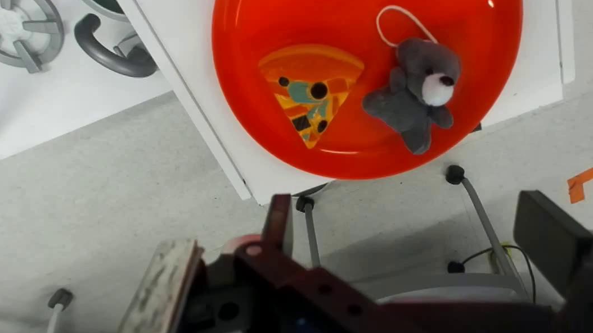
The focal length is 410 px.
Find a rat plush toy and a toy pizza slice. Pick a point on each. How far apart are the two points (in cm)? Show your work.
Rat plush toy: at (404, 110), depth ≈ 25.4 cm
Toy pizza slice: at (310, 93), depth ≈ 25.8 cm
Offset in the image plane ≈ 6.0 cm
Depth offset = 25.8 − 25.4 = 0.4 cm
Distance = √(offset in the image plane² + depth offset²) = √(6.0² + 0.4²) = 6.0 cm
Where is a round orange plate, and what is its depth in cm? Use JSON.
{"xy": [320, 6], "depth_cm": 24.9}
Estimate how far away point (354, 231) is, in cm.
140.2
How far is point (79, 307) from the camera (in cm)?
157.9
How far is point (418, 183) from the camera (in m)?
1.307
